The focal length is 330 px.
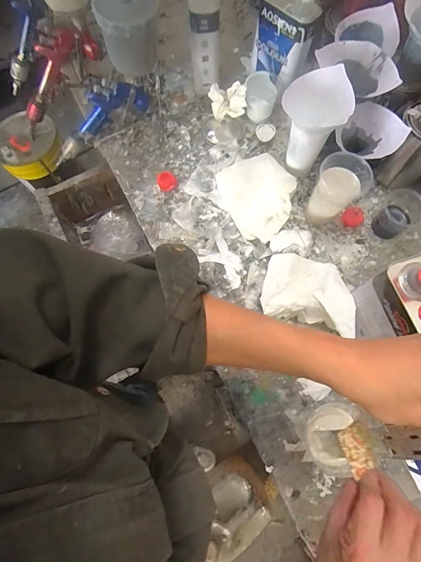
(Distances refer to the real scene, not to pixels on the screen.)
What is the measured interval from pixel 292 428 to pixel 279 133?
2.017 ft

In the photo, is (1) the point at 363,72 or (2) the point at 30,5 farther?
(2) the point at 30,5

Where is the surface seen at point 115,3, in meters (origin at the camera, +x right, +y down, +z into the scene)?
(-0.150, -0.439, 0.518)

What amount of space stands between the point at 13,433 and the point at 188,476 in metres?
0.260

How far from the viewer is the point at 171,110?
0.768 metres

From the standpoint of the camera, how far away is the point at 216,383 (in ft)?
4.558

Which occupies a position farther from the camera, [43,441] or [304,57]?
[304,57]

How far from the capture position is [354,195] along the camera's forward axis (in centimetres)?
57.3

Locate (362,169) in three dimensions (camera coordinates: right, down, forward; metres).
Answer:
(0.261, -0.192, 0.563)

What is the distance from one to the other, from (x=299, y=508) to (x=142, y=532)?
37.8 cm

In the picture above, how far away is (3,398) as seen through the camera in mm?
206

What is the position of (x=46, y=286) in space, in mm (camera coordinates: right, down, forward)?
(-132, 4, 264)

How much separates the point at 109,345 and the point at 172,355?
6.5 centimetres

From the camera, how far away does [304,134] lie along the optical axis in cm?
59.3

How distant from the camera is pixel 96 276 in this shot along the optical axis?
258 millimetres

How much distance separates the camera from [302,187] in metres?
0.696

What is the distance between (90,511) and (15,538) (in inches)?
1.89

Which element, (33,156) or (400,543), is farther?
(33,156)

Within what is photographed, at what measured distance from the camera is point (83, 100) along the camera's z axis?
0.808 m

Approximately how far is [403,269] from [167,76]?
71.9 cm

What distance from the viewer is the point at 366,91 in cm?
60.1

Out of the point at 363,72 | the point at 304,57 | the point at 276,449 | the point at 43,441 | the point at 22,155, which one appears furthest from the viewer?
the point at 22,155

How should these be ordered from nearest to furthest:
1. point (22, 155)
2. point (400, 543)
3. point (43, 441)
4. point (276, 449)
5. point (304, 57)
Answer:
1. point (43, 441)
2. point (400, 543)
3. point (276, 449)
4. point (304, 57)
5. point (22, 155)
